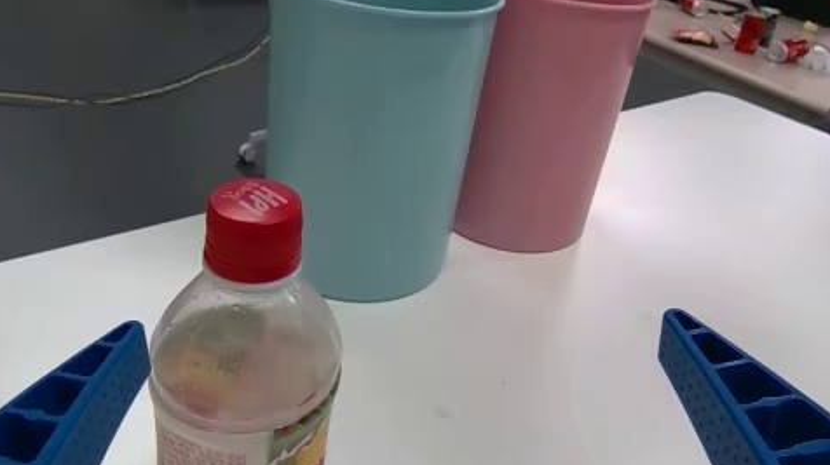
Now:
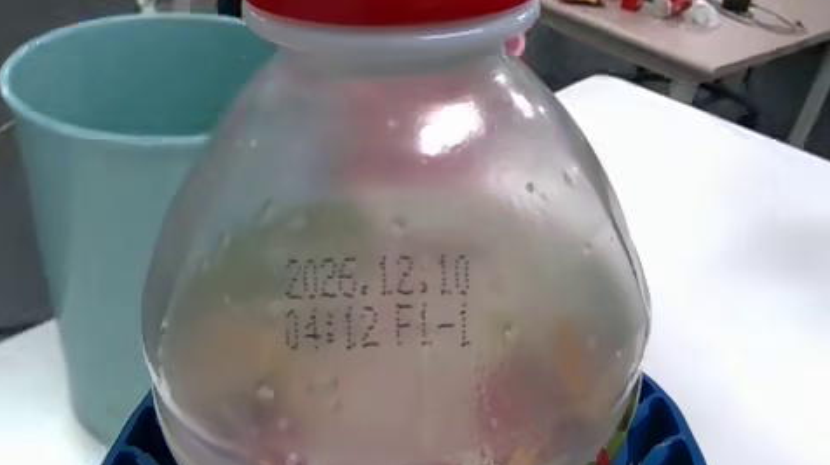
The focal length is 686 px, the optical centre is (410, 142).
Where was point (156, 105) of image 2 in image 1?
hidden
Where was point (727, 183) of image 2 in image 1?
out of view
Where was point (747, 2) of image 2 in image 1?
out of view
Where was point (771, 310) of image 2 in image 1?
out of view
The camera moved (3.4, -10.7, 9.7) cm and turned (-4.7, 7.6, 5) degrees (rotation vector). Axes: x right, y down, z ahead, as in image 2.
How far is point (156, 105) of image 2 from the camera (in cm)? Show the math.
In image 1: hidden, so can't triangulate
Depth ≈ 43.8 cm
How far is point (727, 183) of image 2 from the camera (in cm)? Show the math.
In image 1: out of view, so can't triangulate
Depth ≈ 77.8 cm
